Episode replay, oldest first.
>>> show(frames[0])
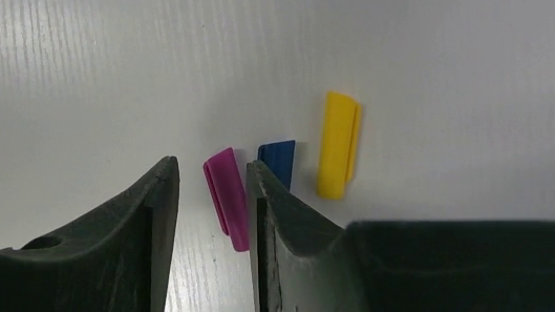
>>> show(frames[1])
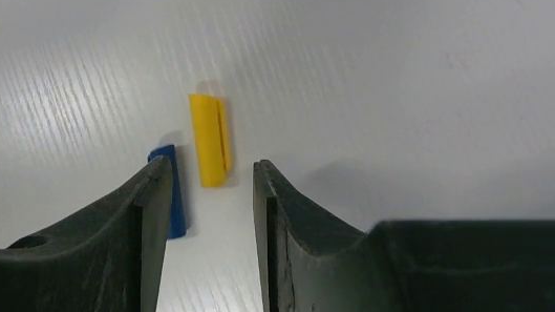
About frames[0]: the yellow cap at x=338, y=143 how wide That'd be about 0.6 in.
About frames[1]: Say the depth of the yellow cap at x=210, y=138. 7.1 in, roughly.
